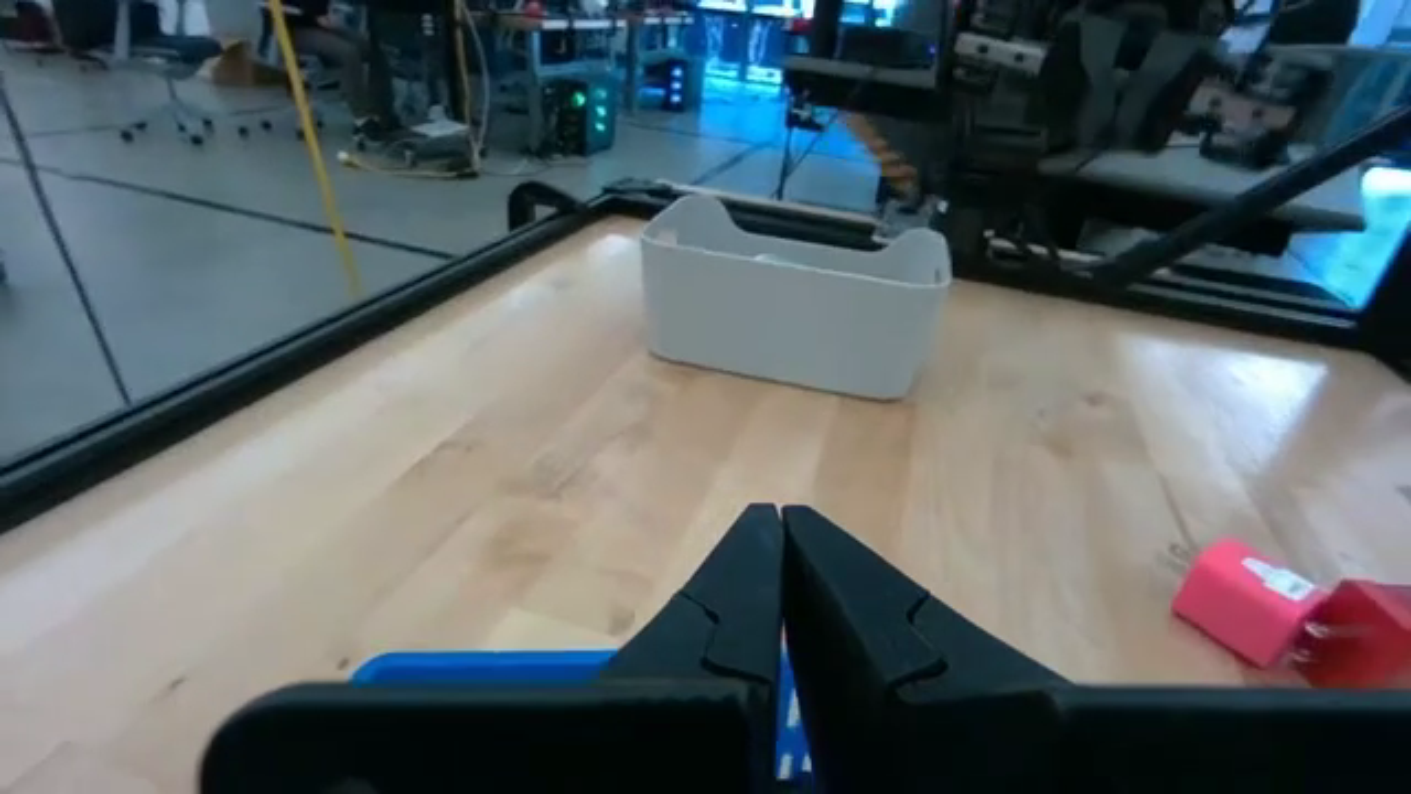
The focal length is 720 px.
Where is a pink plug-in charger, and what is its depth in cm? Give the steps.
Position in the image: (1246, 598)
Opposite edges: (1220, 642), (1268, 563)
Apparent size = √((1268 - 1220)² + (642 - 563)²) = 92 px
True size ≈ 3.9 cm
Depth = focal length × true size / apparent size = 720 × 3.9 / 92 = 30.5 cm
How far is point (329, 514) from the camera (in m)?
0.323
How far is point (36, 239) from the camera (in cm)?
276.8
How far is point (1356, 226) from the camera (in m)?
0.781
